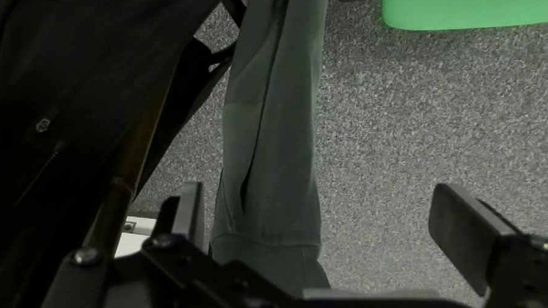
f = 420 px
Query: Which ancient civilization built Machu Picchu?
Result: Machu Picchu was built by the Inca in the 15th century.
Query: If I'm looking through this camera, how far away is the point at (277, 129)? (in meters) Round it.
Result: 0.4 m
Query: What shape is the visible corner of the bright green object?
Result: Rounded
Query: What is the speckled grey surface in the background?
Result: The floor, which looks like carpet
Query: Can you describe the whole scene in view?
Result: The camera looks down at a speckled grey floor, with dark gripper parts along the lower edge. A long piece of dark grey-green fabric hangs or lies down the middle, with a black item on the left. Part of a bright green object shows at the top right.
